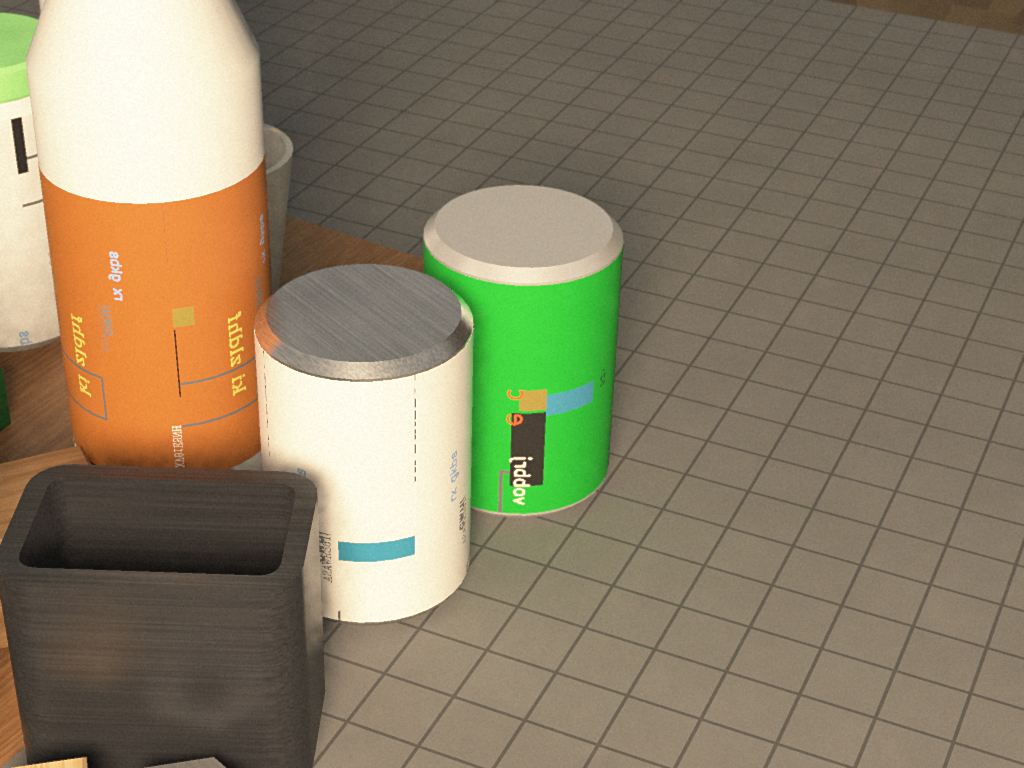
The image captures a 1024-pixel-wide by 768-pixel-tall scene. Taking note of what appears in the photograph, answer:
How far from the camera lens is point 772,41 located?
3.670 feet

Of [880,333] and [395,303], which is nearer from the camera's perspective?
[395,303]

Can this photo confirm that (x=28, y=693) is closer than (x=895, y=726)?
Yes

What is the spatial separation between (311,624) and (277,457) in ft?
0.239

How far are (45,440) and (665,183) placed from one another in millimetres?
369

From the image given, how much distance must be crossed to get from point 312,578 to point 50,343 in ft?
0.936

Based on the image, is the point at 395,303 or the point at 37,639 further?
the point at 395,303

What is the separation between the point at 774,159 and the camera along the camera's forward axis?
973 millimetres

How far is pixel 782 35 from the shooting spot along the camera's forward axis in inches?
44.39

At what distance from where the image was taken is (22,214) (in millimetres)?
749

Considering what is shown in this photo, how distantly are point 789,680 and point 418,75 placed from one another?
1.788ft

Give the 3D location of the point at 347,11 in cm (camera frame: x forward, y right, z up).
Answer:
(114.3, -10.5, 23.7)

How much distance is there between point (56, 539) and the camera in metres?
0.577

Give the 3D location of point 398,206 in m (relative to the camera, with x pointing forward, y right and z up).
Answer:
(0.914, -0.058, 0.090)

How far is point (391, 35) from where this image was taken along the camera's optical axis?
1.111m

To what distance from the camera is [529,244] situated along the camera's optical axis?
0.649 meters

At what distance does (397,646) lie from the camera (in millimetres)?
628
